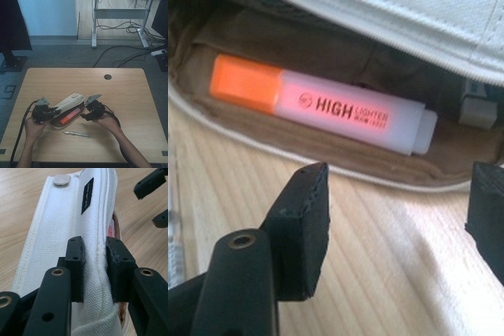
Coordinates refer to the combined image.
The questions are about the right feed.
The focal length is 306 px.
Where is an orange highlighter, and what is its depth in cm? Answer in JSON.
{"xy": [322, 105], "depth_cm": 15.0}
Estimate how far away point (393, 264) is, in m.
0.143
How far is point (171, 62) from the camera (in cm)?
17.3
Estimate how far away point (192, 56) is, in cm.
18.2
